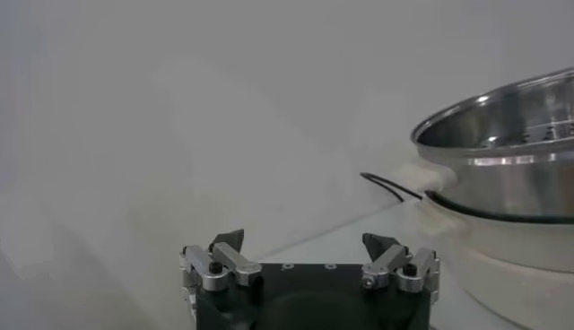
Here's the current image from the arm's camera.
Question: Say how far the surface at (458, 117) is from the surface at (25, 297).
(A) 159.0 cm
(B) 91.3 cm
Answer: (B) 91.3 cm

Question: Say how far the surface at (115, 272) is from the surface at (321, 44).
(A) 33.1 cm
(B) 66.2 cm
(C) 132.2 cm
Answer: (B) 66.2 cm

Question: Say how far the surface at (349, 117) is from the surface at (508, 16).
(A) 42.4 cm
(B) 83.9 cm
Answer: (A) 42.4 cm

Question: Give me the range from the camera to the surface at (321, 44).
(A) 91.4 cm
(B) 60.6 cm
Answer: (B) 60.6 cm

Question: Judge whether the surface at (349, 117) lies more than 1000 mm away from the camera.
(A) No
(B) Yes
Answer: (A) No

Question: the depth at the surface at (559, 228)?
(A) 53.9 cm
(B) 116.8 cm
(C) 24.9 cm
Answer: (C) 24.9 cm

